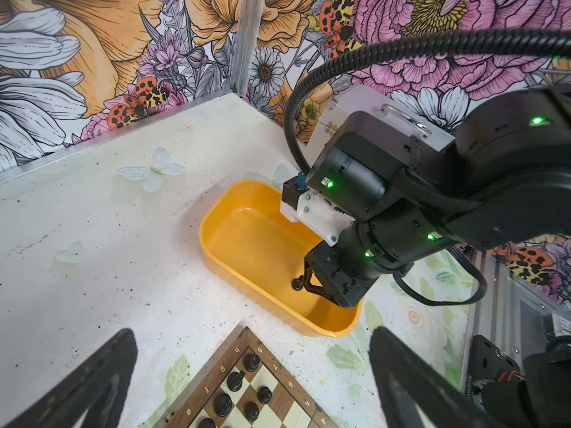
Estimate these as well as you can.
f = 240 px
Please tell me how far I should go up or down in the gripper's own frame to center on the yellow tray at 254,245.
15.4 cm down
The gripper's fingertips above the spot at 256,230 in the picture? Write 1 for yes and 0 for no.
0
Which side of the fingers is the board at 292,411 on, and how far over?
4.7 cm right
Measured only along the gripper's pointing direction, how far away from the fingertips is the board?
9.0 cm
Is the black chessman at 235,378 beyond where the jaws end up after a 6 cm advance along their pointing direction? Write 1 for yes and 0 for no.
1
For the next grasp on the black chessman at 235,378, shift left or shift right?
Left
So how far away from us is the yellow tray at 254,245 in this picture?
41.2 cm
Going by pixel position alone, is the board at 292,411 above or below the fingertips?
Below
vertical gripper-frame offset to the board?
24.0 cm down
